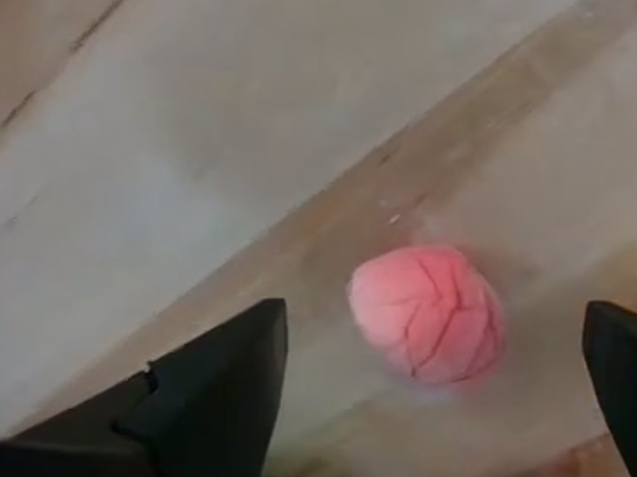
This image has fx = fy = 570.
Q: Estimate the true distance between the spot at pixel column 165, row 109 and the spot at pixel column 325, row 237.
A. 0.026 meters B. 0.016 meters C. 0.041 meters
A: C.
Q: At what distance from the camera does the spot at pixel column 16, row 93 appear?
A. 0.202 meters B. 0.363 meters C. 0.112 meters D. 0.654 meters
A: C.
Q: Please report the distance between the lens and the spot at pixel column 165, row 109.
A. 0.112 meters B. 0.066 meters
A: A.
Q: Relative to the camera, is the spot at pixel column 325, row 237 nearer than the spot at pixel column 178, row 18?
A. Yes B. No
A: B.
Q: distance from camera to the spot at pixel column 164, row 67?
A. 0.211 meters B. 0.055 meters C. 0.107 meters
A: C.
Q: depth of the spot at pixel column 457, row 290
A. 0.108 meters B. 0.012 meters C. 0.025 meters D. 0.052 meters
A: A.
